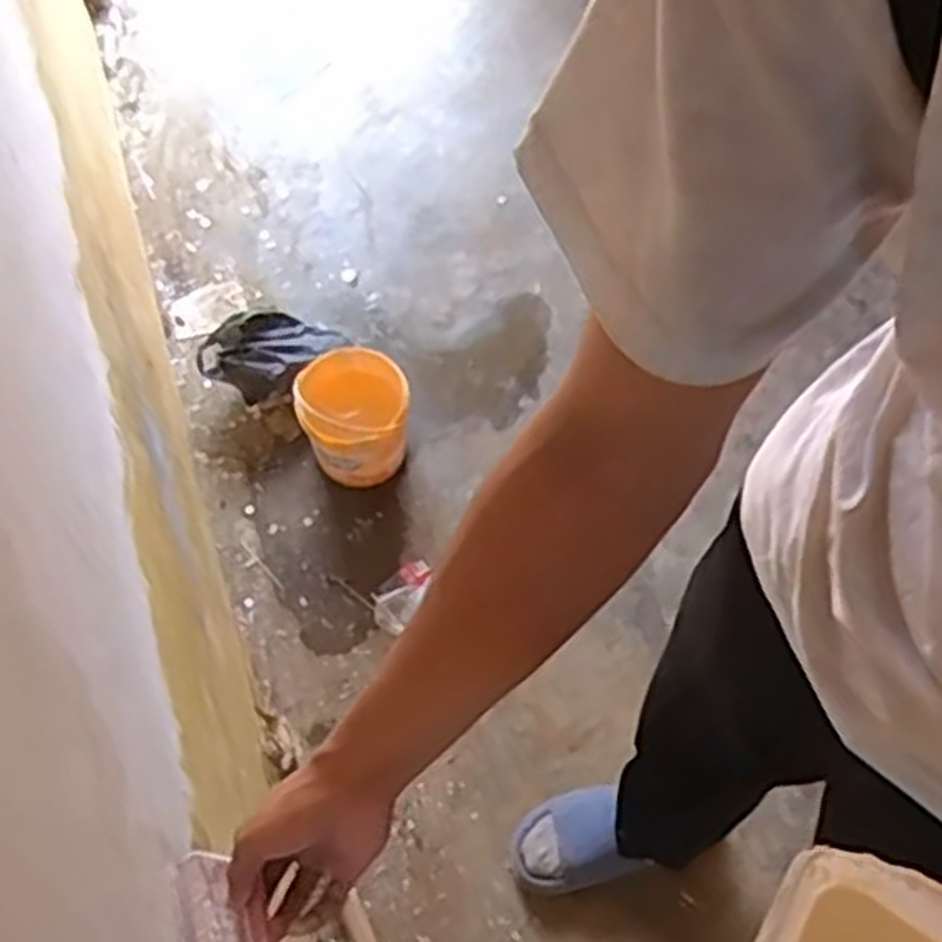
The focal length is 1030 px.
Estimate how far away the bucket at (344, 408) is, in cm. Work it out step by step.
Edge pixels: (351, 345), (351, 489)
True span ~ 20.8 cm
Span in the image = 489 - 345 = 144 px
Depth = focal length * true span / span in the image = 1030 * 20.8 / 144 = 148.8 cm
